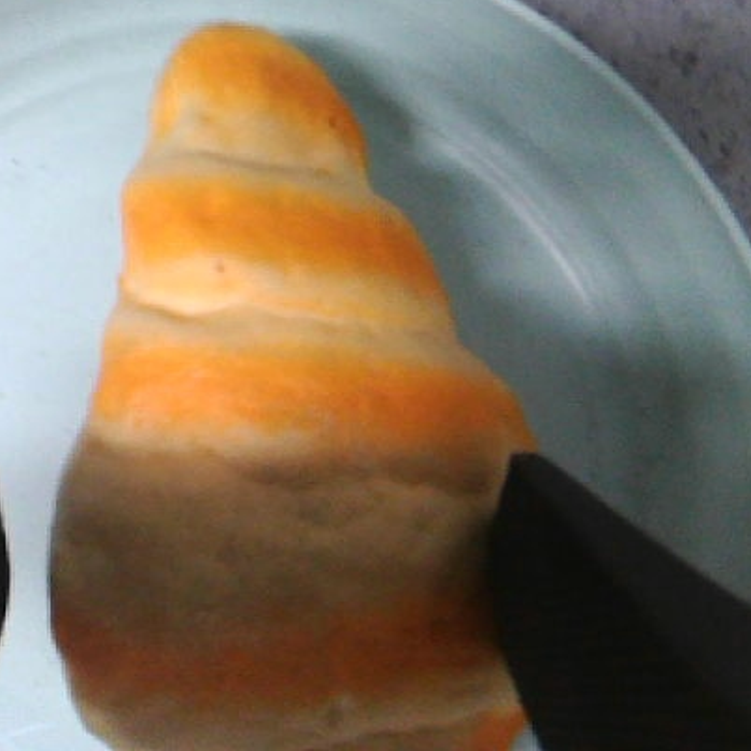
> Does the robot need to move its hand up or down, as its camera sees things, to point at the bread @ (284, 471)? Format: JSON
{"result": "up"}
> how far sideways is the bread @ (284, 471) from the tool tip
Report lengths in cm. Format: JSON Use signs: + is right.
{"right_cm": 0.2}
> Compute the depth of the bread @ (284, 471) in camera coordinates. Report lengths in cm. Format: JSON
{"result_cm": 10.6}
